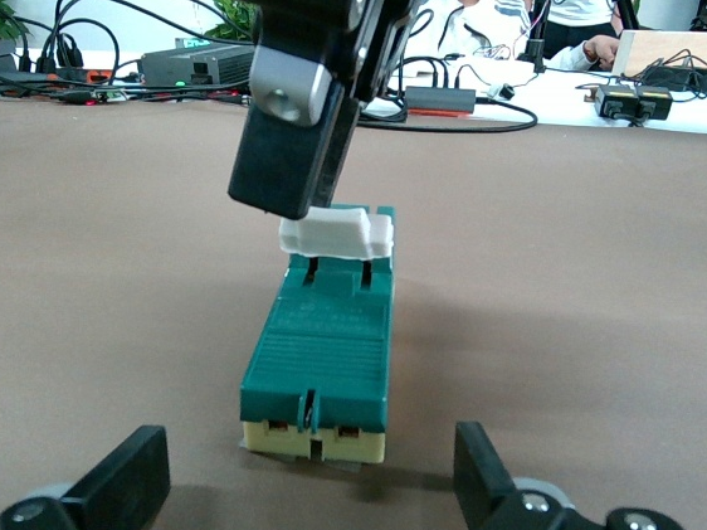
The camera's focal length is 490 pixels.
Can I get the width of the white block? 1.9 cm
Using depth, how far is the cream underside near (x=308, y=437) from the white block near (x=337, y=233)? 7.1 cm
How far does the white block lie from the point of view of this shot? 17.8 cm
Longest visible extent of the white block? 4.3 cm
